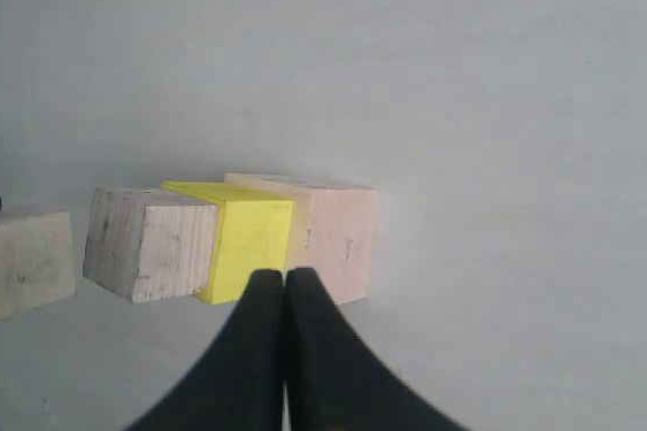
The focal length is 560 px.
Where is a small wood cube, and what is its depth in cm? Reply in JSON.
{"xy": [149, 236], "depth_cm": 29.8}
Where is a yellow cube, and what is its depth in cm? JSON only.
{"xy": [254, 218], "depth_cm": 35.1}
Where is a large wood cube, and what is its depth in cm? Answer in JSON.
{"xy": [333, 218], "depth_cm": 39.1}
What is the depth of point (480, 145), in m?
0.38
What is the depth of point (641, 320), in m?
0.32
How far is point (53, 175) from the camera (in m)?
0.72
